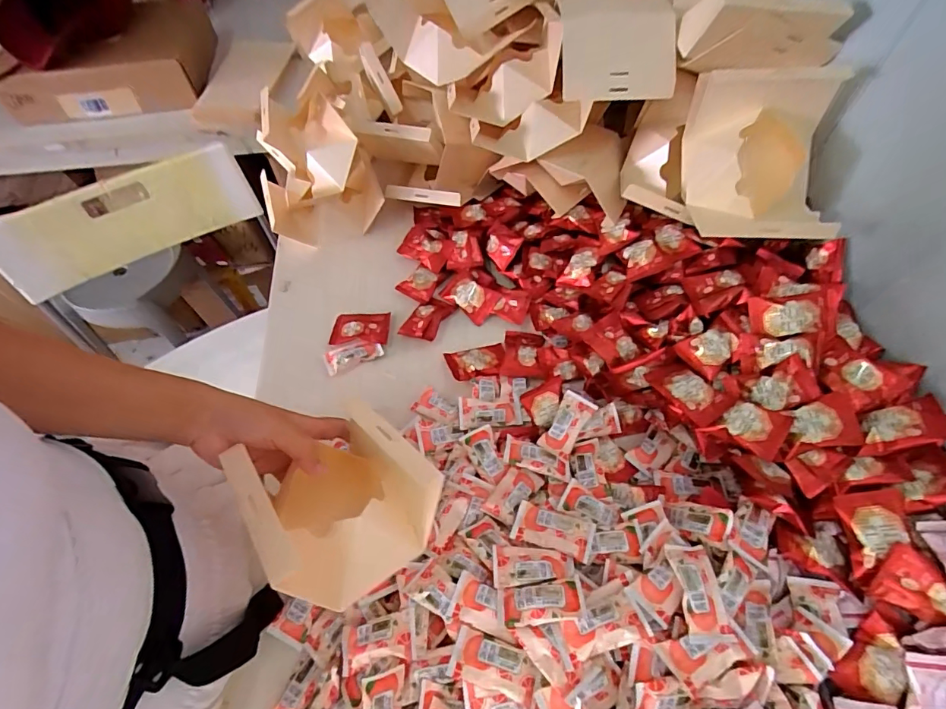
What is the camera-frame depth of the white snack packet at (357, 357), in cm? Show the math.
Opposite edges: (326, 368), (383, 346)
Actual size across the view ~ 8.1 cm
Size in pixels = sqrt((383 - 326)**2 + (368 - 346)**2) = 61 px
Focal length ~ 460 px
Depth = focal length * actual size / size in pixels = 460 * 8.1 / 61 = 61.1 cm
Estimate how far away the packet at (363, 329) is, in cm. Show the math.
Opposite edges: (331, 330), (389, 328)
Actual size across the view ~ 8.0 cm
Size in pixels = sqrt((389 - 331)**2 + (330 - 328)**2) = 58 px
Depth = focal length * actual size / size in pixels = 460 * 8.0 / 58 = 63.4 cm
